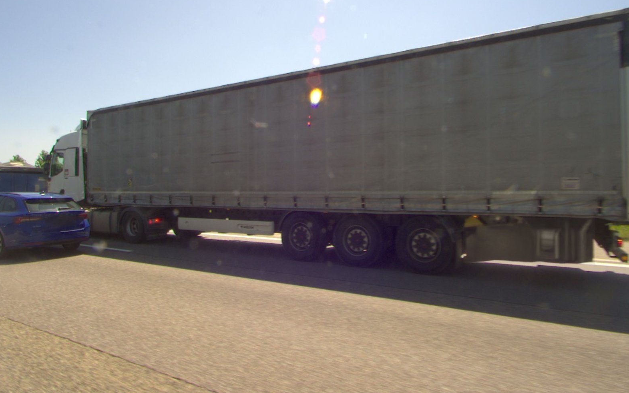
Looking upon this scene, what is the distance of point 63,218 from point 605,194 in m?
10.3

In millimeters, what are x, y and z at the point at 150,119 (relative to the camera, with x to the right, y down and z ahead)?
(-4595, -2060, 10758)

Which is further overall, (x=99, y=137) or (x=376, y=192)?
(x=99, y=137)

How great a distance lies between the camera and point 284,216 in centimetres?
1087

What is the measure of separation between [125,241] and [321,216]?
21.4 feet

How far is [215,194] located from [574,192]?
23.7ft

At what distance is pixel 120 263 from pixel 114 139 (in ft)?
16.7

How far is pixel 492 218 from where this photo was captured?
7.04 meters

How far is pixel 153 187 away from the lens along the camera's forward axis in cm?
1072

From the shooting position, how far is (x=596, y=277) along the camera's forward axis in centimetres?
717

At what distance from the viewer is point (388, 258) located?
897cm

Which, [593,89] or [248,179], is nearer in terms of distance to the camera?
[593,89]

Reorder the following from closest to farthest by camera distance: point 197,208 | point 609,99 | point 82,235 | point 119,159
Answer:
point 609,99, point 82,235, point 197,208, point 119,159

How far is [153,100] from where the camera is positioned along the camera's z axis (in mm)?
10656

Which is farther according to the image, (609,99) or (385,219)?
(385,219)

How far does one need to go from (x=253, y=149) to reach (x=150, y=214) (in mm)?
4233

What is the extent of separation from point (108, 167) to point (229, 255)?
5.53 metres

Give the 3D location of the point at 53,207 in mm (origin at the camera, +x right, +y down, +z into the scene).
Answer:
(-5853, 233, 8557)

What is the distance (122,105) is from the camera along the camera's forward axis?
11395 millimetres

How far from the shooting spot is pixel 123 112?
1140cm

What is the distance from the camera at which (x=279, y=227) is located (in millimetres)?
10777

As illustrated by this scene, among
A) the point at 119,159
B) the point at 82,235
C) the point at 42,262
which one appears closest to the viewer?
the point at 42,262

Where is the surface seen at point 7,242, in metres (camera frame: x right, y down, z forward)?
(-6.69, 0.97, 8.29)
